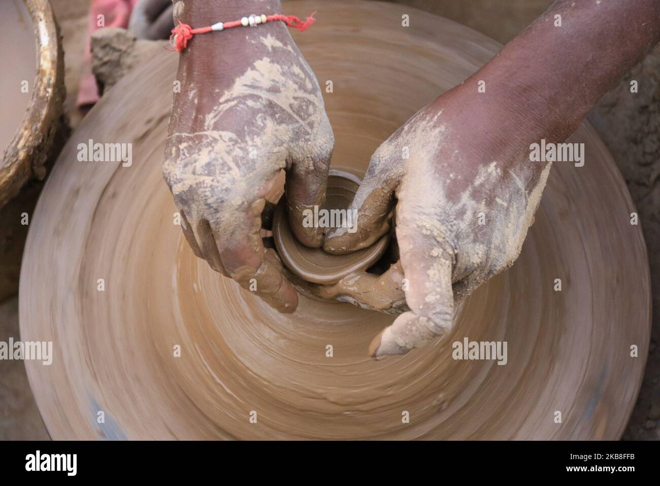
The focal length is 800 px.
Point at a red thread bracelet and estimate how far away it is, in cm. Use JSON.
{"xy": [250, 21], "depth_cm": 40.7}
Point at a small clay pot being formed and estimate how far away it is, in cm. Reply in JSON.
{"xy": [317, 257], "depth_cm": 46.0}
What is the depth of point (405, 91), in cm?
52.2
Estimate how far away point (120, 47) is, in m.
0.600
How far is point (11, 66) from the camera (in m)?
0.539
